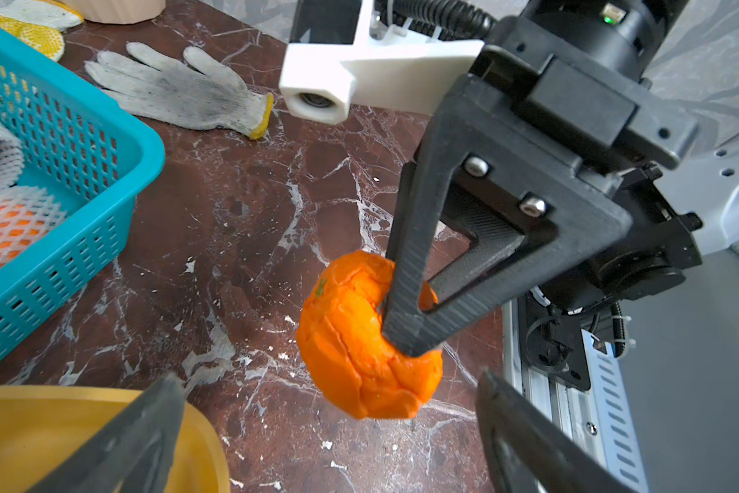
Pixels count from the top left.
### Based on the image, should the gripper go left or right to retreat from the white glove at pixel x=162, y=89?
right

### down or up in the image to keep the gripper away from the white glove?
down

